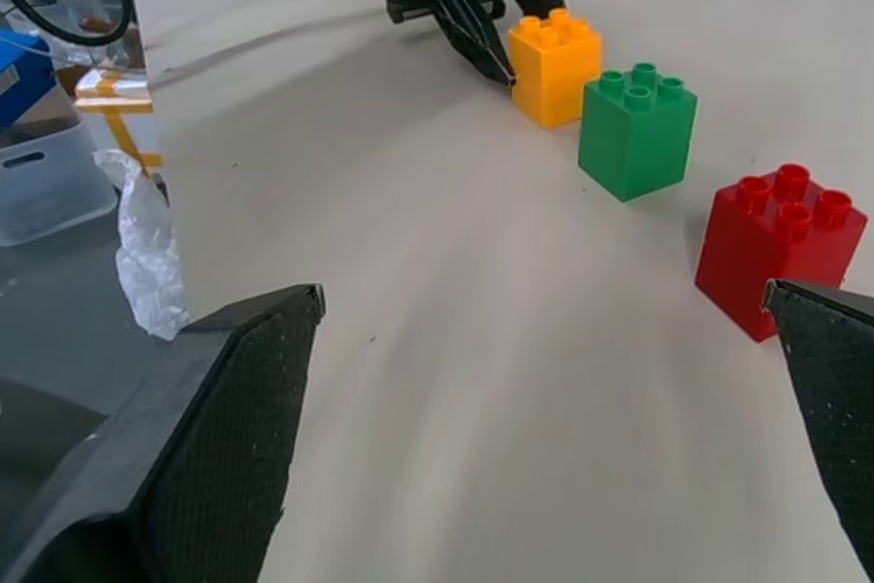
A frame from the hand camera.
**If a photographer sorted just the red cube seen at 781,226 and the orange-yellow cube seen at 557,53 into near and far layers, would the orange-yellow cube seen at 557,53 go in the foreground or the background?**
the background

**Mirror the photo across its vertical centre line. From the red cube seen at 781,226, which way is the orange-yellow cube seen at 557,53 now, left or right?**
right

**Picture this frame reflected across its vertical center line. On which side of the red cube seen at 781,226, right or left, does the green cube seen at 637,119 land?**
right

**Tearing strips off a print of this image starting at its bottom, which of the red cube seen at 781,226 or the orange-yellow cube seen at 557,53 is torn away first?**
the red cube

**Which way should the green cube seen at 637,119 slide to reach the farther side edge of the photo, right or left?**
left

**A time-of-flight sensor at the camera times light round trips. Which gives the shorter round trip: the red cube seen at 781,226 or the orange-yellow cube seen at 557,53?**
the red cube

